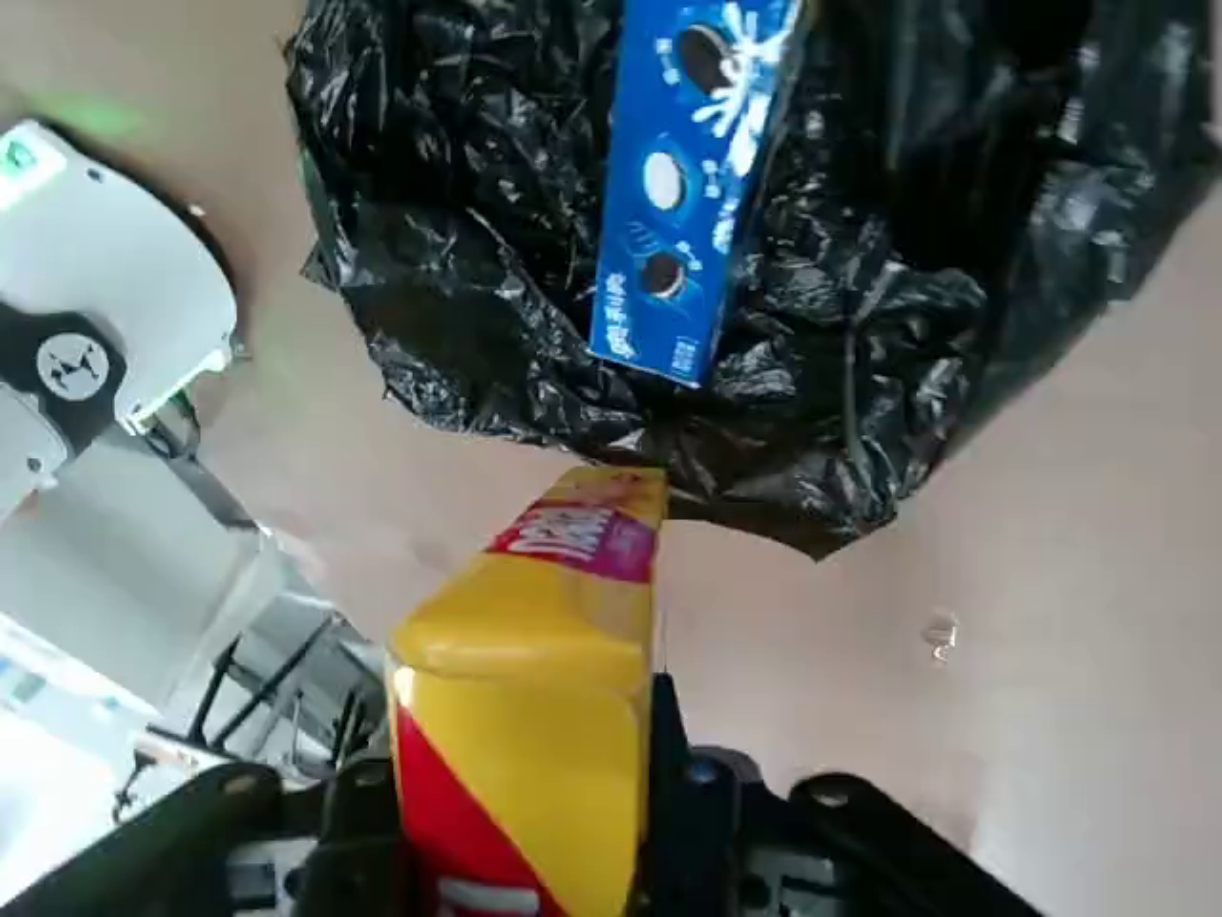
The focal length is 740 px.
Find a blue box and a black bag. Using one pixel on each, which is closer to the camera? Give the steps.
Blue box: pixel (707, 67), depth ≈ 23.7 cm
Black bag: pixel (990, 167), depth ≈ 19.9 cm
Depths: 19.9 < 23.7
Closer: black bag
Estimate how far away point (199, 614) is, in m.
2.547
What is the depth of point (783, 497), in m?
0.375
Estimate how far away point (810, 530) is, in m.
0.363
